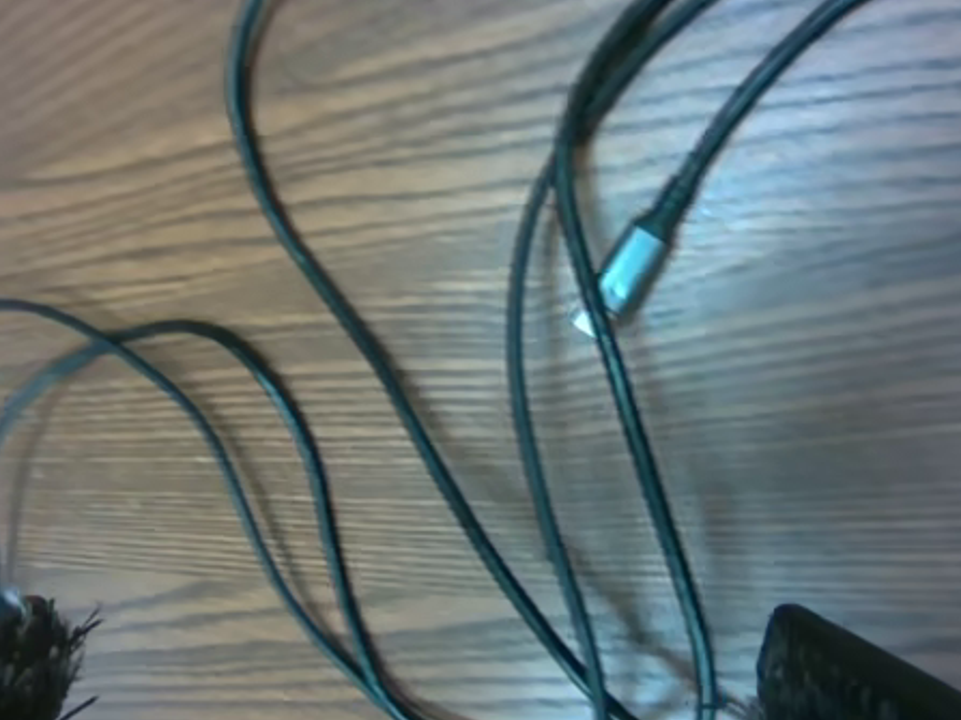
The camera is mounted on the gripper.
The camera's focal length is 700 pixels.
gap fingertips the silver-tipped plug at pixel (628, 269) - 11.1 cm
